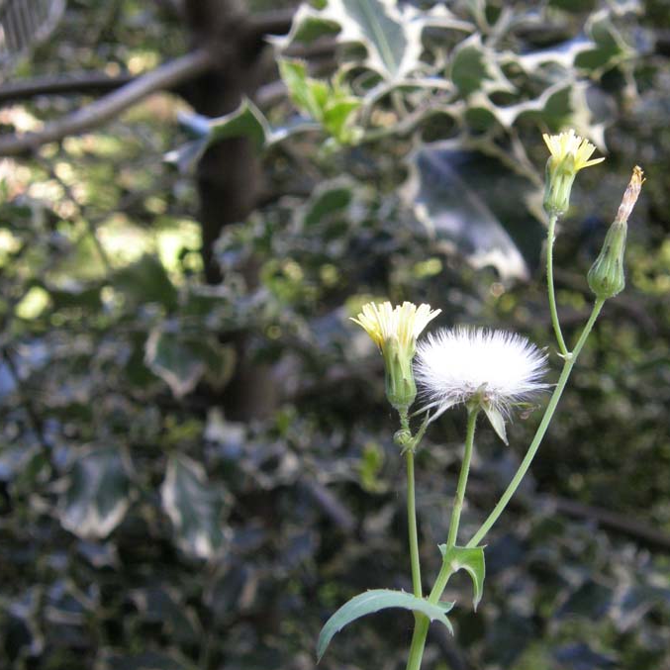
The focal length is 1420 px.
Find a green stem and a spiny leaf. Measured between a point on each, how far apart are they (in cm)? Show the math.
Green stem: at (540, 430), depth ~ 22.0 cm
Spiny leaf: at (379, 605), depth ~ 22.1 cm
Offset in the image plane ~ 3.7 cm
Depth offset = 22.1 - 22.0 = 0.1 cm
Distance = sqrt(offset in the image plane**2 + depth offset**2) = sqrt(3.7**2 + 0.1**2) = 3.7 cm
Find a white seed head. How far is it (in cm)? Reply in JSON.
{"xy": [478, 368], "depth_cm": 24.2}
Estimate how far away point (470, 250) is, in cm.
40.7
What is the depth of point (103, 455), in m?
0.51
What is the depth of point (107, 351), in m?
0.55
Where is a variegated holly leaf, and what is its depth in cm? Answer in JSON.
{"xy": [230, 130], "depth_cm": 39.2}
